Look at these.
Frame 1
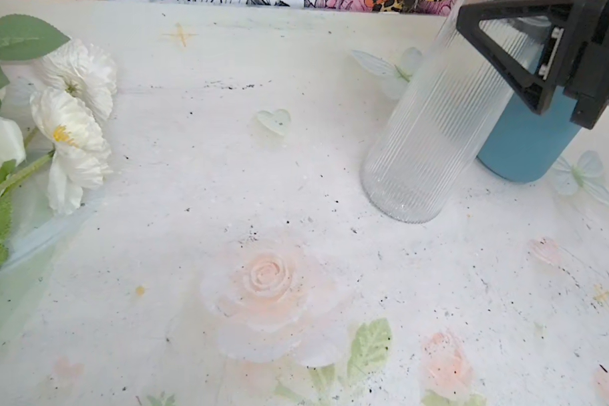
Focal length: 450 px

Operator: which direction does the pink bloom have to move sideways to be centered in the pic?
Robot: left
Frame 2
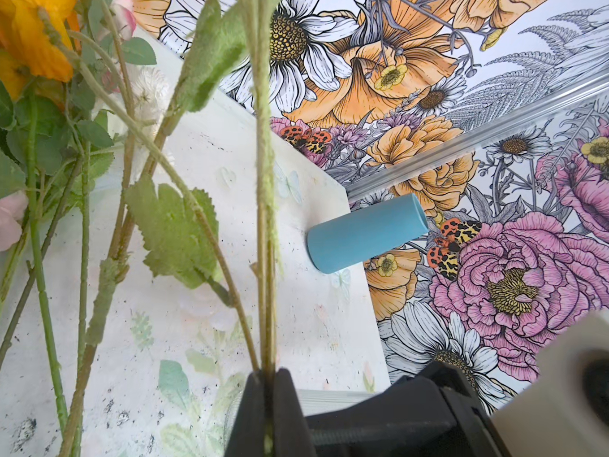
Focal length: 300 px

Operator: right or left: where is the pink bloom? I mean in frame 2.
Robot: right
